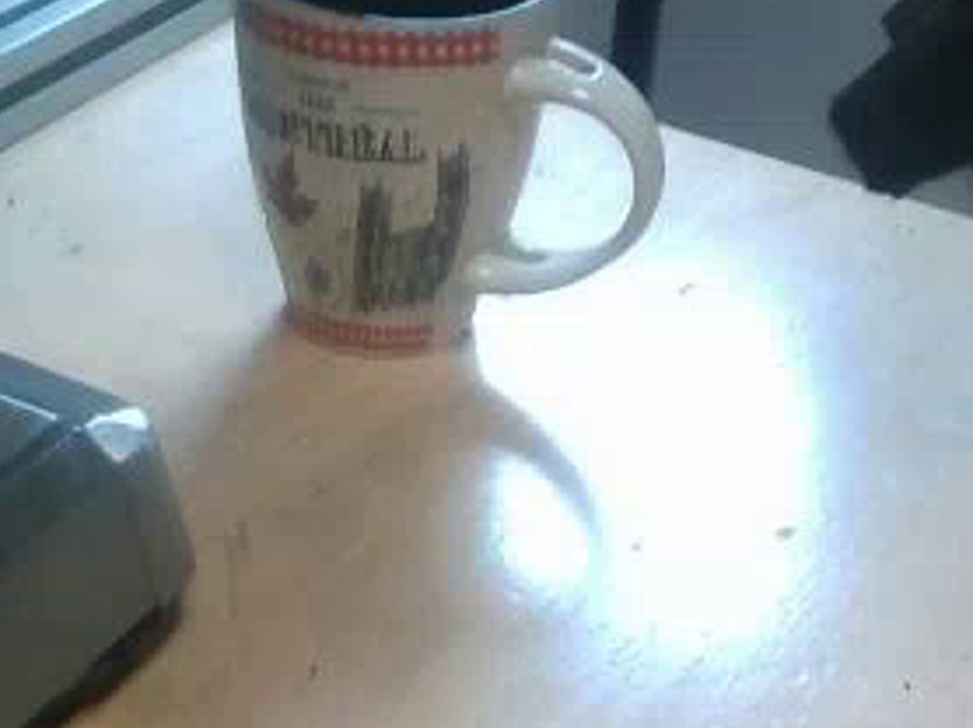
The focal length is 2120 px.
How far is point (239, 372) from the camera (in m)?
0.555
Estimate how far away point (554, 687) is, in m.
0.467
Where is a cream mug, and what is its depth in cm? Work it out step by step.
Position in the image: (400, 50)
Edges: (248, 153), (608, 63)
Size in the image = sqrt((608 - 248)^2 + (153 - 63)^2) = 371 px
Actual size: about 9.4 cm
Distance = focal length * actual size / size in the image = 2120 * 9.4 / 371 = 53.7 cm
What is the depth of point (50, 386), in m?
0.448
